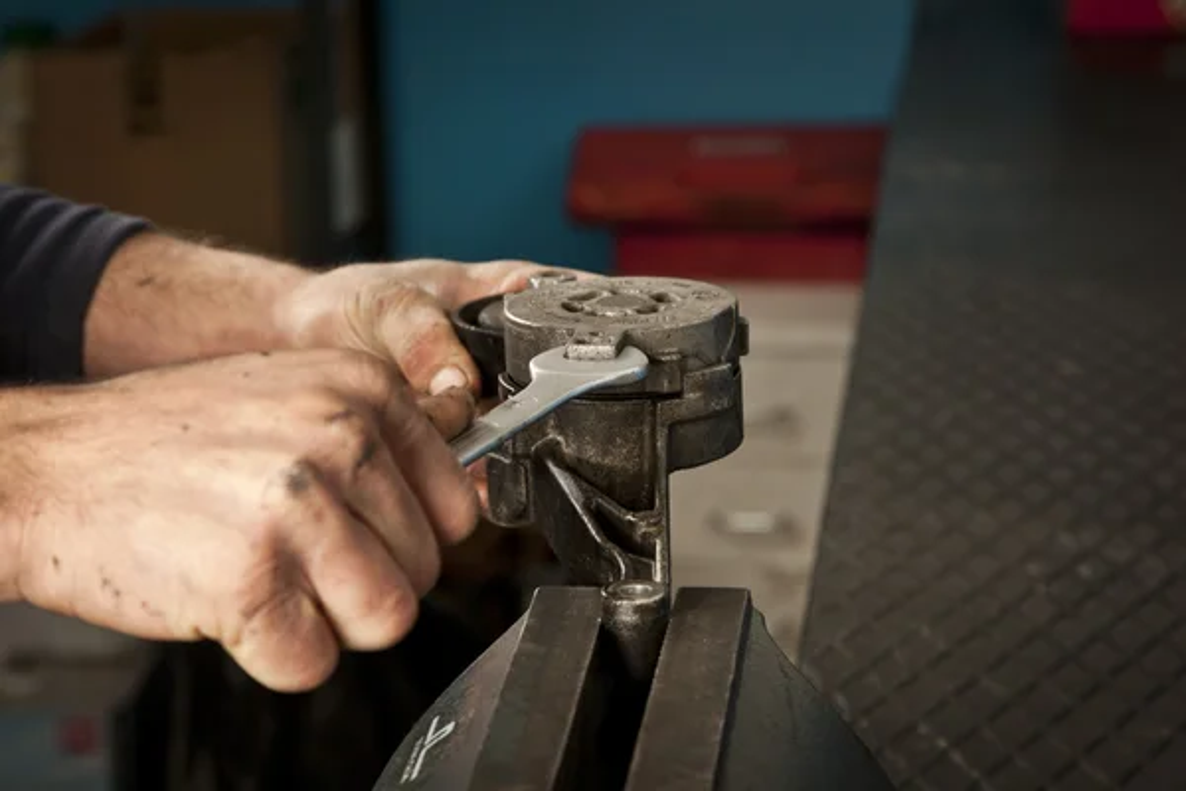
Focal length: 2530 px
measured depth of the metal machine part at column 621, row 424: 102cm.
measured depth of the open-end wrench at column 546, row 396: 99cm.
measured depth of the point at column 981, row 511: 131cm.
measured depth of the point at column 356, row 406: 101cm.
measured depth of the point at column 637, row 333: 101cm.
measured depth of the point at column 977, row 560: 126cm.
